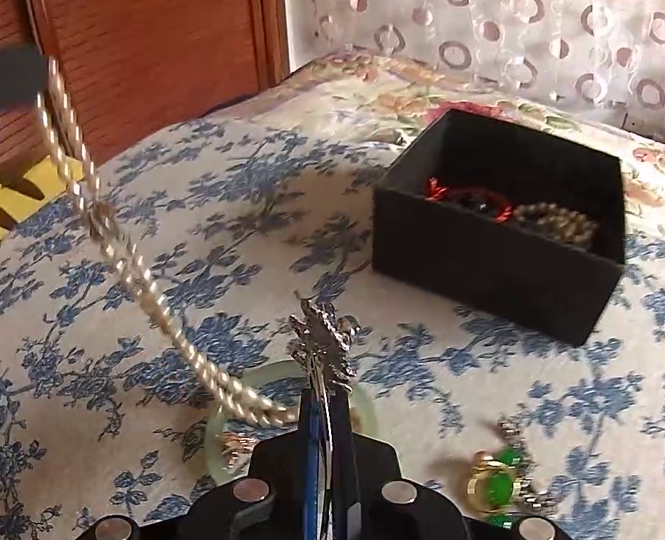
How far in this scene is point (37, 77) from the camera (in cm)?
9.0

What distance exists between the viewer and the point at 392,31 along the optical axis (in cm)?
190.8

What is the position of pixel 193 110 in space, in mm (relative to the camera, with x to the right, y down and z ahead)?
(-375, -438, 1098)

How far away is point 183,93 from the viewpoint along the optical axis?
1.047 meters

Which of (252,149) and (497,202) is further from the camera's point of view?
(252,149)

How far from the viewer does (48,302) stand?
24.0 centimetres

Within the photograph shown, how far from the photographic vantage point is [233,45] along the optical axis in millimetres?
1142

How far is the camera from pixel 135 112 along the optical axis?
927mm

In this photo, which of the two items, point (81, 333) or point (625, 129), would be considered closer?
point (81, 333)

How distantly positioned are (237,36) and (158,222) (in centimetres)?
108.0

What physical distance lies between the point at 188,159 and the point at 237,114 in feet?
2.196

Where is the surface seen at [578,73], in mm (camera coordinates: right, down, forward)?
(1093, -892, 1597)

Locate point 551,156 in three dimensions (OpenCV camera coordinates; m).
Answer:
(0.148, -0.078, 0.264)

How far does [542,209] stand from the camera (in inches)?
10.49

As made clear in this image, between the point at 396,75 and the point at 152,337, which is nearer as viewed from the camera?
the point at 152,337

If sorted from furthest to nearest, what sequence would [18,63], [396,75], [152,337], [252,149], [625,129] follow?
[625,129] > [396,75] > [252,149] > [152,337] > [18,63]

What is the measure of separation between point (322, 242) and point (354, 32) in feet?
6.877

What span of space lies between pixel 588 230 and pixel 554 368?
0.327ft

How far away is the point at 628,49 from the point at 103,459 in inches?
83.64

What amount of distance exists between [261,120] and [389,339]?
0.857 meters

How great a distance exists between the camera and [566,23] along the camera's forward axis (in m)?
1.488

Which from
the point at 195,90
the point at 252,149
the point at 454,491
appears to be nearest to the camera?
the point at 454,491

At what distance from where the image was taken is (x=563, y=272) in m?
0.181
